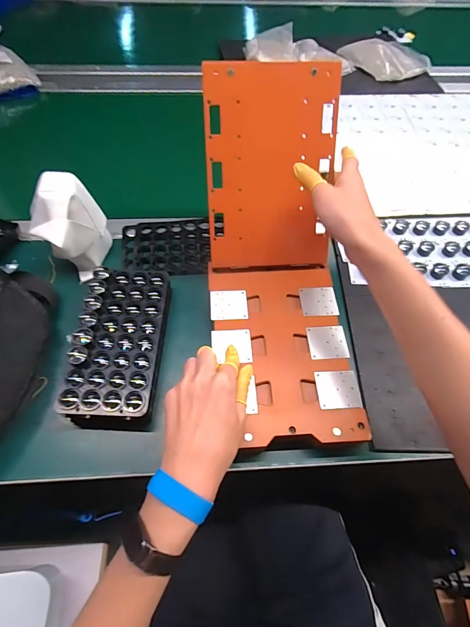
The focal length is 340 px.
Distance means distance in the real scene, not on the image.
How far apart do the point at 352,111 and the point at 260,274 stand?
19.73 inches

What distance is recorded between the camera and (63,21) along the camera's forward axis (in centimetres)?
103.6

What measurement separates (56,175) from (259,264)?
28.6 cm

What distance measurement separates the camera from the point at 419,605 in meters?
0.679

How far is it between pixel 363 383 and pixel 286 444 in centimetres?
13.3

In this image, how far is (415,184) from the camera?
62.0cm

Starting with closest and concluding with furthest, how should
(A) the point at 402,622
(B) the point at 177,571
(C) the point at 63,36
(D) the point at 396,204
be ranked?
(B) the point at 177,571, (D) the point at 396,204, (A) the point at 402,622, (C) the point at 63,36

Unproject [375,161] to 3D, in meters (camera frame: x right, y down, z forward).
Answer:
(0.269, -0.289, 0.644)

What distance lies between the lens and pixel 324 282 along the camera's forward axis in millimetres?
466

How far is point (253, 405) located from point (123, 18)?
1.308 meters

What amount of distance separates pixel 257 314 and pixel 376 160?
1.422ft

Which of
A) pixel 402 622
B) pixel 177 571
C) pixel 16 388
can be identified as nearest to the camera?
pixel 16 388

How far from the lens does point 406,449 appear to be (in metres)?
0.387

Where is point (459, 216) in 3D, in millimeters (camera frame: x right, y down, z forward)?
(385, -166, 579)

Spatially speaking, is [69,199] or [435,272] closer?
[69,199]

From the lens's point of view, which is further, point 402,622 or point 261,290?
point 402,622

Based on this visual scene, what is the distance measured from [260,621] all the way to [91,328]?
1.326 ft

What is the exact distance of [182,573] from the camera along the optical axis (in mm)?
437

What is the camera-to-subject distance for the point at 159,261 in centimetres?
50.7

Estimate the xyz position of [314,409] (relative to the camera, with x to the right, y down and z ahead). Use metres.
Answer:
(0.089, 0.107, 0.376)

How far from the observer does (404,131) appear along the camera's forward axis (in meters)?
0.685

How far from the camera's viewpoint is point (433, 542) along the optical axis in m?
0.775
